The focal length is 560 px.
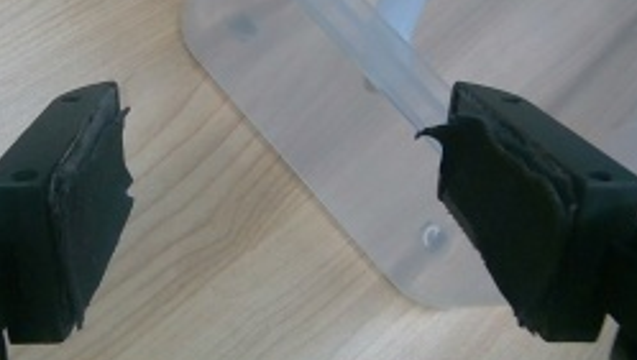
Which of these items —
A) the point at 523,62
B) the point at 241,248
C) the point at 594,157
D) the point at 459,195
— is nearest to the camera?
the point at 594,157

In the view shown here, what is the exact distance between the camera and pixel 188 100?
22.3cm

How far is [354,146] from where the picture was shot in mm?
216

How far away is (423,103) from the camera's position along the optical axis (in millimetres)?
138

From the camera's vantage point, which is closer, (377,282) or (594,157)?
(594,157)

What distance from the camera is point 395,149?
22.3cm

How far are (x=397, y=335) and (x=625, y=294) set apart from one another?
0.497 feet

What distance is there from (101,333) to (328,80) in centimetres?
11.8

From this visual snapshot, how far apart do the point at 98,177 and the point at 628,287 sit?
0.077 m

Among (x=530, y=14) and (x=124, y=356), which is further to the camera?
(x=530, y=14)

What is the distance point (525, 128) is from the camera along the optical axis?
0.300ft

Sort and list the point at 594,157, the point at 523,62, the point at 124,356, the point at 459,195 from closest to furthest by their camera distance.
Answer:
the point at 594,157 → the point at 459,195 → the point at 124,356 → the point at 523,62

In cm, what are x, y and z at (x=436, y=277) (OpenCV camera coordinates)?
(4.6, 3.8, 23.5)

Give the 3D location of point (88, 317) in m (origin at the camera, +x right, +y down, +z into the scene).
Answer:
(-0.081, 0.048, 0.190)

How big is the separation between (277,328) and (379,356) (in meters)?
0.041

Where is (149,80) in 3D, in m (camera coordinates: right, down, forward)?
(-0.070, -0.041, 0.220)

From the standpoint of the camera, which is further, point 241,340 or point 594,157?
point 241,340

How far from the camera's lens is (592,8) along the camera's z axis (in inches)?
12.05

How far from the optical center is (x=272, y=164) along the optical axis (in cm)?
22.7

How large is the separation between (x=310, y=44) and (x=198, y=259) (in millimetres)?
90

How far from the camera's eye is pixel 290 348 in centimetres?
21.0

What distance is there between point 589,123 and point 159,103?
8.03 inches

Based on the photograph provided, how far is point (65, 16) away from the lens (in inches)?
8.50
